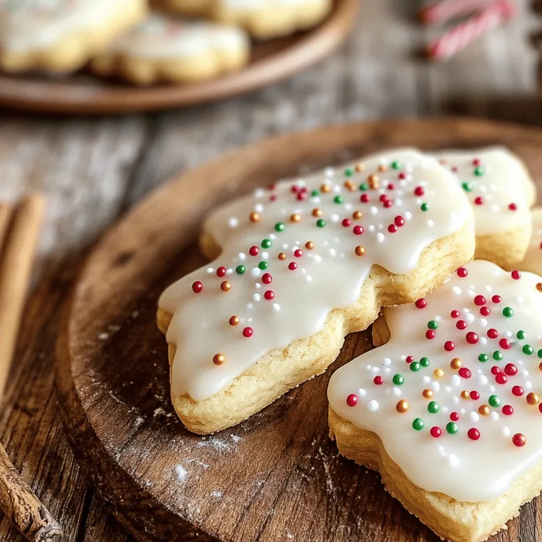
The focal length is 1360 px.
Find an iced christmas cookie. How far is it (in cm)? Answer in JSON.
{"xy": [305, 279], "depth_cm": 32.2}
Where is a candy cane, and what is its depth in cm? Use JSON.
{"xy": [470, 25], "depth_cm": 50.5}
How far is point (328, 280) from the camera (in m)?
0.32
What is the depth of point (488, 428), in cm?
29.6
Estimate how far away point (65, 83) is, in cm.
45.4
